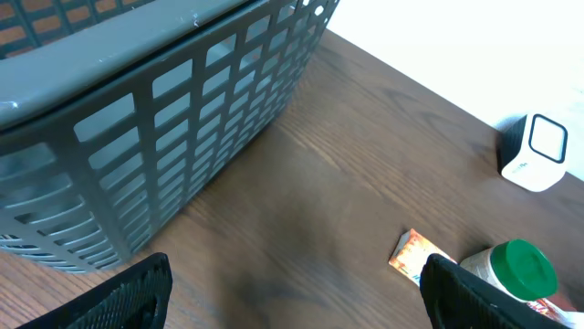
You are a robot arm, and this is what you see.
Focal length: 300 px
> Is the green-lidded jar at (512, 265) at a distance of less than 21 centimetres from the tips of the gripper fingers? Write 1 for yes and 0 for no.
0
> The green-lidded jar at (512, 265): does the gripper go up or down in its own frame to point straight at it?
down
